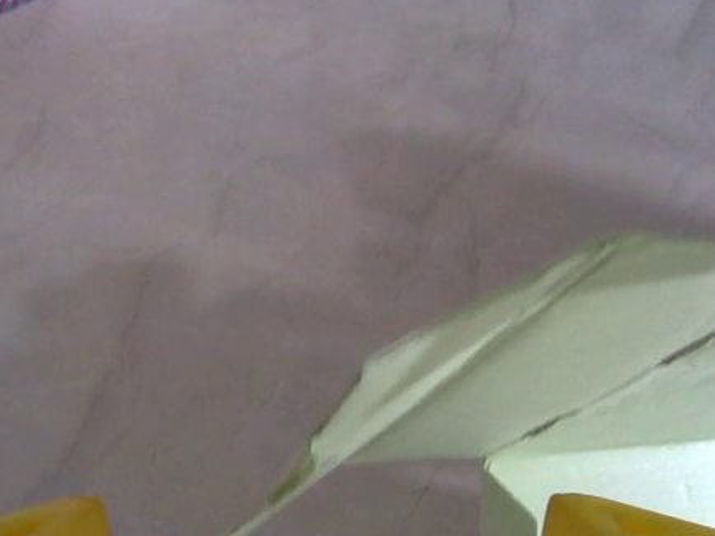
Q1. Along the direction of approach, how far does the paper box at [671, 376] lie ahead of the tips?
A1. 42 mm

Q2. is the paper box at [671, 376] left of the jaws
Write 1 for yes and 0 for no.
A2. 0

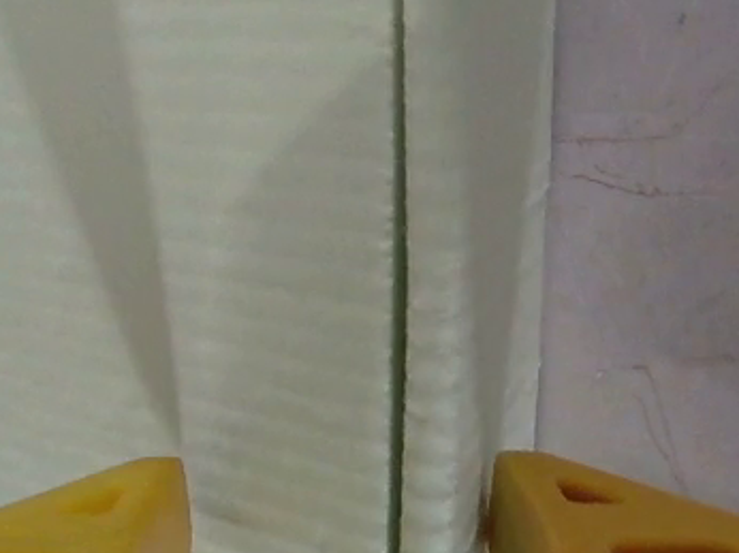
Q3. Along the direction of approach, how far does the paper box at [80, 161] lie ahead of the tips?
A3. 20 mm

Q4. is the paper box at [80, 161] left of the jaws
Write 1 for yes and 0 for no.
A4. 1

